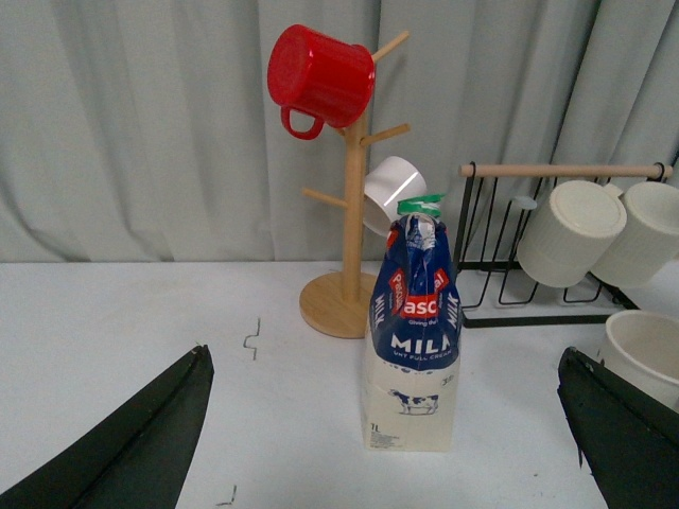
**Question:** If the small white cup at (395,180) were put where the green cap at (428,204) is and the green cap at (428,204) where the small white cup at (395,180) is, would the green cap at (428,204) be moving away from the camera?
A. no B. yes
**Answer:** B

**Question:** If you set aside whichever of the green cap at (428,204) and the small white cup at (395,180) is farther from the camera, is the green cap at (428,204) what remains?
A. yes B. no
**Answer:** A

